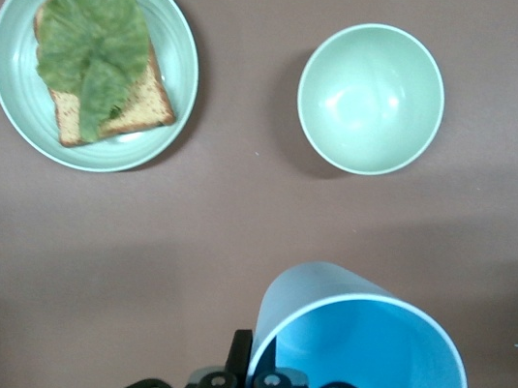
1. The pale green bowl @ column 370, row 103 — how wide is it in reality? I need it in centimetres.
14 centimetres wide.
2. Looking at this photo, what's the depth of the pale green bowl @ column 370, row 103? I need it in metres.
0.39 metres, roughly.
